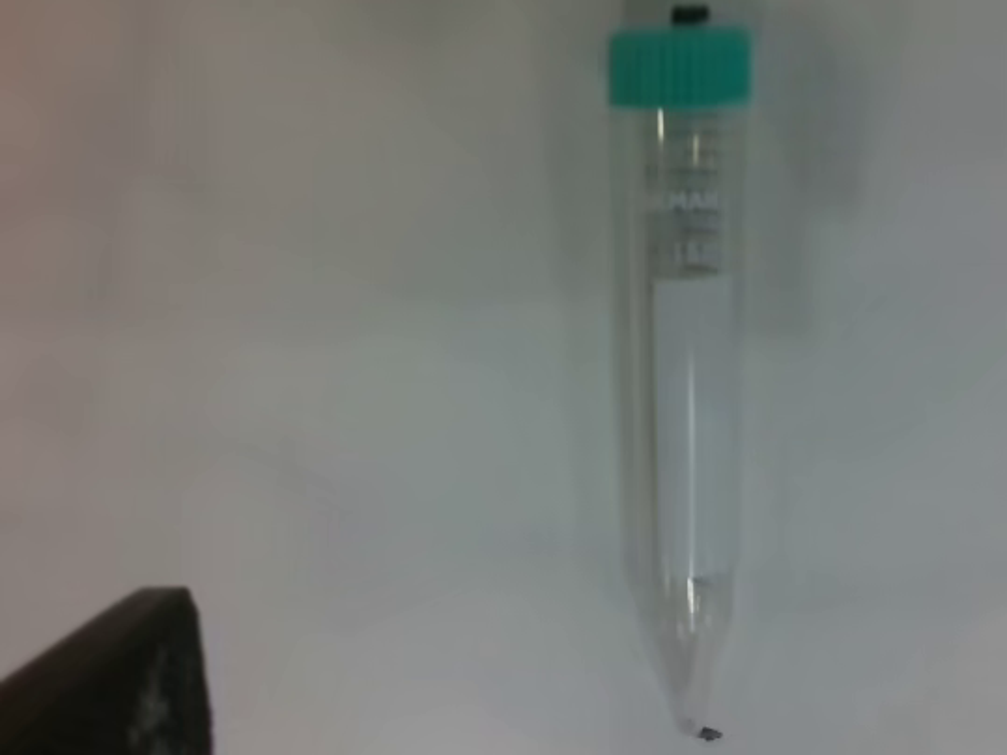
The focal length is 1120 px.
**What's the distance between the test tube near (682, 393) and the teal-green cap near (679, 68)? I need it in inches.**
I'd say 2.2 inches.

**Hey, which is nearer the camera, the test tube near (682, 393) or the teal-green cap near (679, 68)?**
The closer one is the teal-green cap.

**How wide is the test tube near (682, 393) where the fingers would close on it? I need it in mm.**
Looks like 22 millimeters.

